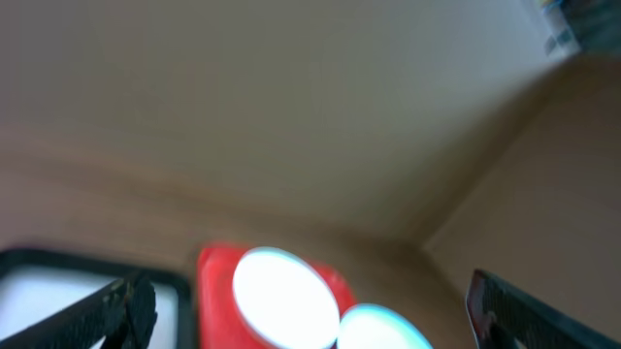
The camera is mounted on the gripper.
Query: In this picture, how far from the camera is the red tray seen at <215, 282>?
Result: 45.3 cm.
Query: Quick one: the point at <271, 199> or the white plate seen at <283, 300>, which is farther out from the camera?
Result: The point at <271, 199>.
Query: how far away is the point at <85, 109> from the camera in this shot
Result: 51.7 cm.
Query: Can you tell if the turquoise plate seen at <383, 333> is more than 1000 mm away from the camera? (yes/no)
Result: No.
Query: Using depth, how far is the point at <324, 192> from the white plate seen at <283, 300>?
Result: 36.9 cm.
